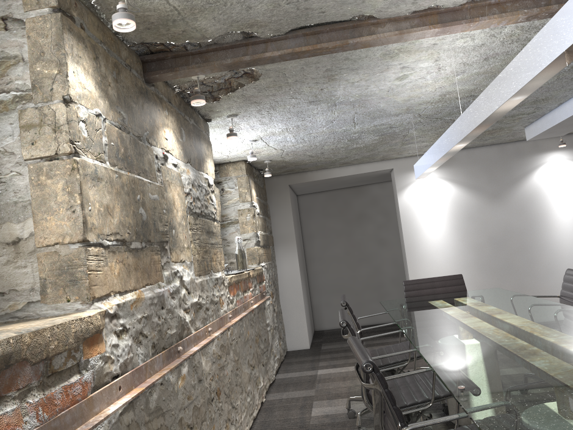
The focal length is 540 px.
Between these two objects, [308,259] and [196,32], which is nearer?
[196,32]

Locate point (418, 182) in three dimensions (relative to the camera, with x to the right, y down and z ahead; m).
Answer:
(1.60, -0.39, 6.56)

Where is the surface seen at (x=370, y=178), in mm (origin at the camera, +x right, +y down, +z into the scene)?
(1135, -490, 7314)

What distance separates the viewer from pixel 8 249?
66.4 inches

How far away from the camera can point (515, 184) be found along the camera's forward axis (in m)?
6.45

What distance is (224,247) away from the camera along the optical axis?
534cm

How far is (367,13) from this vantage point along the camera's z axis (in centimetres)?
233

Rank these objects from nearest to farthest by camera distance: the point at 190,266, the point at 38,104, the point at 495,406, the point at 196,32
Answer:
the point at 495,406
the point at 38,104
the point at 196,32
the point at 190,266

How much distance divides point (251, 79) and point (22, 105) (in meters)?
1.52

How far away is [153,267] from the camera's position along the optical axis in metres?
2.25

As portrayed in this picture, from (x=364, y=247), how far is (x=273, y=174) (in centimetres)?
207

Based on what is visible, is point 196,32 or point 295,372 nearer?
point 196,32

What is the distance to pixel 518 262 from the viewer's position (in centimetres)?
640

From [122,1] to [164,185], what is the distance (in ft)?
2.87

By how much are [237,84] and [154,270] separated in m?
1.32

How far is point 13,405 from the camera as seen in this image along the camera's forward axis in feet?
3.90

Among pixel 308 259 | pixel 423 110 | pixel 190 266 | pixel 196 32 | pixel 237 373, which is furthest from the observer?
pixel 308 259

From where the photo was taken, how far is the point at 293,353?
252 inches

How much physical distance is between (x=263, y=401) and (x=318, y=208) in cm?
401

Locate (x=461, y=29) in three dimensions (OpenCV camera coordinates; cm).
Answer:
(78, -82, 242)

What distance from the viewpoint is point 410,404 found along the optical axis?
2.45 meters

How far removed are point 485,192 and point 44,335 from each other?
5.97 m

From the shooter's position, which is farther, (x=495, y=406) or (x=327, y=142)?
(x=327, y=142)
